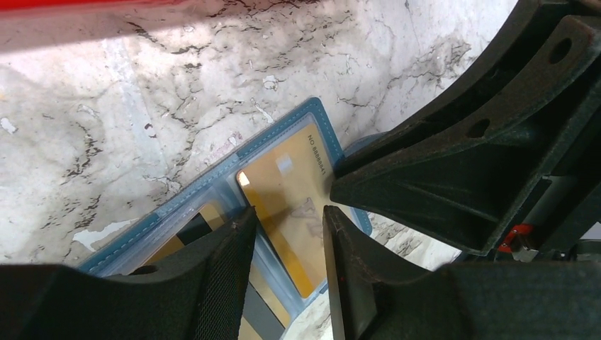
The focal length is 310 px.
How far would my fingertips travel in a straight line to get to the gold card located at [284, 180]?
The gold card located at [284, 180] is 2.1 cm away.
